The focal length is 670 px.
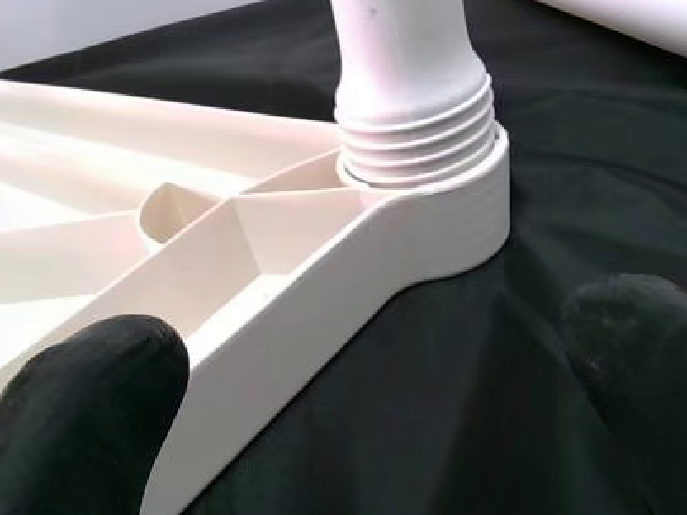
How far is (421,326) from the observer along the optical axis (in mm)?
223

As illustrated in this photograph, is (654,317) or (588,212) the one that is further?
(588,212)

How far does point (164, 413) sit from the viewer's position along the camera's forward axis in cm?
9.2

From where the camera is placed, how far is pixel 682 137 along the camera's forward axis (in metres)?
0.288

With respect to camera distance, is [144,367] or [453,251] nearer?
[144,367]

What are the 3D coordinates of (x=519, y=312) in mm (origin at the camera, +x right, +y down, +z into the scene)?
(56, 18, 216)

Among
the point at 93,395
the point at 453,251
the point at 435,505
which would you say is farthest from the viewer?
the point at 453,251

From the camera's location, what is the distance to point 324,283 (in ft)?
0.668

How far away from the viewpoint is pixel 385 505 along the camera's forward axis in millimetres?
171

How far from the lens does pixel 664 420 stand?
79 millimetres

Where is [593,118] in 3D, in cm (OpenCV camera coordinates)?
(11.6, -6.5, 31.7)

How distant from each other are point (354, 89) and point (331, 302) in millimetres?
70

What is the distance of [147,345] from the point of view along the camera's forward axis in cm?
9.1

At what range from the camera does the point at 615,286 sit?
0.318ft

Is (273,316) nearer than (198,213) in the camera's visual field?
Yes

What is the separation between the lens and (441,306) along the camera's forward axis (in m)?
0.228

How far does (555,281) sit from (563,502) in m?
0.089

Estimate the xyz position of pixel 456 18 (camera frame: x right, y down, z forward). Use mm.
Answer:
(35, -74, 209)

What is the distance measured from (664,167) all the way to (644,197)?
2.5 centimetres

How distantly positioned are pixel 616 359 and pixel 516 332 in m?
0.122

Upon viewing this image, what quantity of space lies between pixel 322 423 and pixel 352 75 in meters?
0.111

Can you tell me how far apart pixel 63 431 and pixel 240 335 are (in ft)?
0.379

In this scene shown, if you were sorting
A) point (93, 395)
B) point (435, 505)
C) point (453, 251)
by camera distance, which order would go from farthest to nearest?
1. point (453, 251)
2. point (435, 505)
3. point (93, 395)
